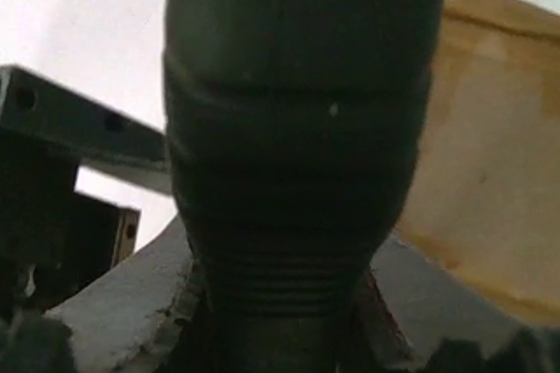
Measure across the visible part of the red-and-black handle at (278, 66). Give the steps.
Actual size: about 2.2 cm
Edge pixels: (164, 57), (429, 80)
Size in pixels = sqrt((429 - 164)^2 + (80 - 57)^2) = 266 px
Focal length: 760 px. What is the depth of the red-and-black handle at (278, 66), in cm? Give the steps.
Distance = focal length * actual size / size in pixels = 760 * 2.2 / 266 = 6.3 cm
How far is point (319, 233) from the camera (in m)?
0.068
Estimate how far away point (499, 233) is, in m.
0.213
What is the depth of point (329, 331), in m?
0.085
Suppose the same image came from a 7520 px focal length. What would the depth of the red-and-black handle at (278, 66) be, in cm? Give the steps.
Distance = focal length * actual size / size in pixels = 7520 * 2.2 / 266 = 62.2 cm
